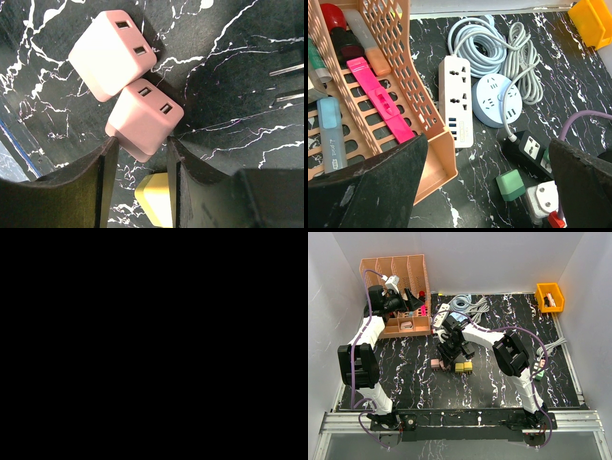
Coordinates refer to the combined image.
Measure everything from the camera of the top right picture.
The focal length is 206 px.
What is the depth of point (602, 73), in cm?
72.4
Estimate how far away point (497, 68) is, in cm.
44.0
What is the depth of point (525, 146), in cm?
38.3
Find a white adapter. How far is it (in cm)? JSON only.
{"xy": [543, 199], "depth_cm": 25.3}
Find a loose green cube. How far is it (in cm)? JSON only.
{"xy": [511, 185], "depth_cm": 36.4}
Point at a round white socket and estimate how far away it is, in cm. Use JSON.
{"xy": [497, 99], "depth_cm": 40.3}
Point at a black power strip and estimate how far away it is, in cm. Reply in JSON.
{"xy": [529, 150], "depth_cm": 38.6}
